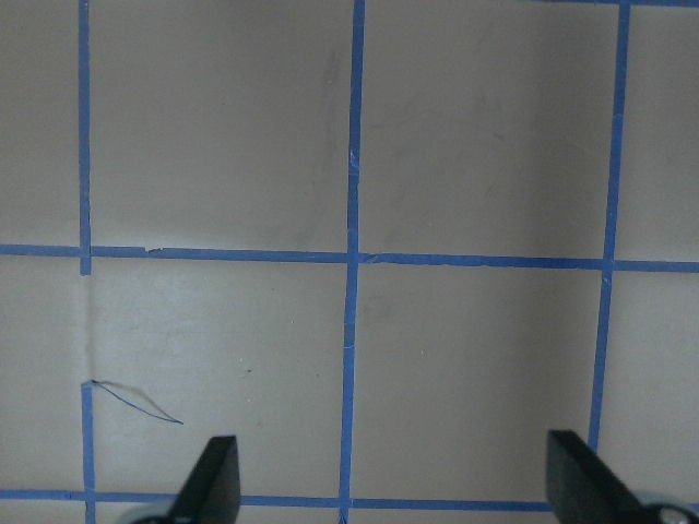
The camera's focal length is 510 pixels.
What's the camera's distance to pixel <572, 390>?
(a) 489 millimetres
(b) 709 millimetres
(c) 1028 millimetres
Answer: a
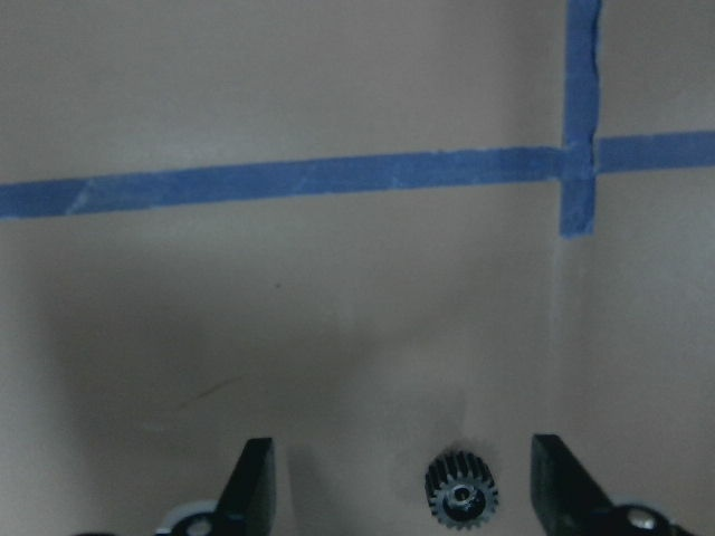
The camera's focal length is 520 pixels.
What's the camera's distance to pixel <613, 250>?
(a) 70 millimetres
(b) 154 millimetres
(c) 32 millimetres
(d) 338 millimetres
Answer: b
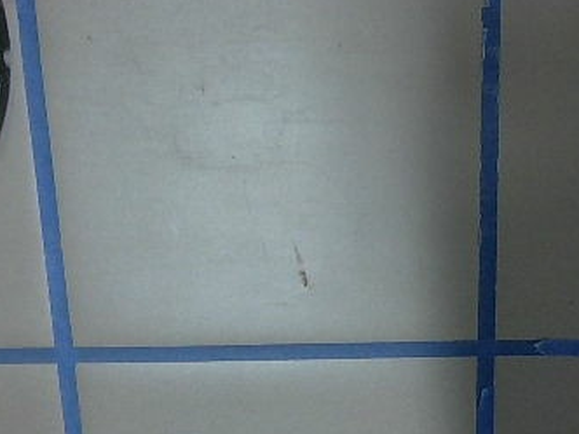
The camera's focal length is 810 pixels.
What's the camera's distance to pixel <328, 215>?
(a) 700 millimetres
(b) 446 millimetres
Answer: b
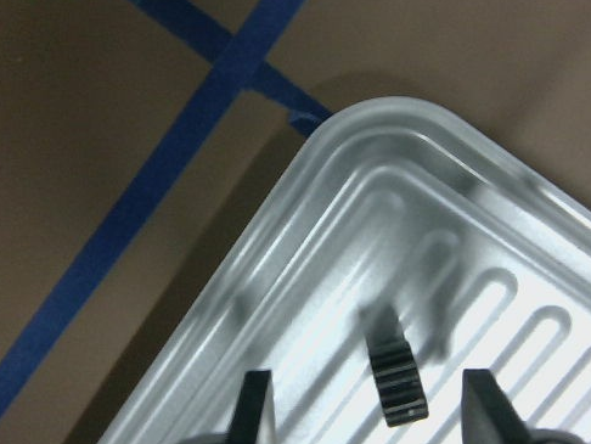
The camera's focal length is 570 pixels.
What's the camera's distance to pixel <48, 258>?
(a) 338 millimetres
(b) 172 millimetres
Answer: b
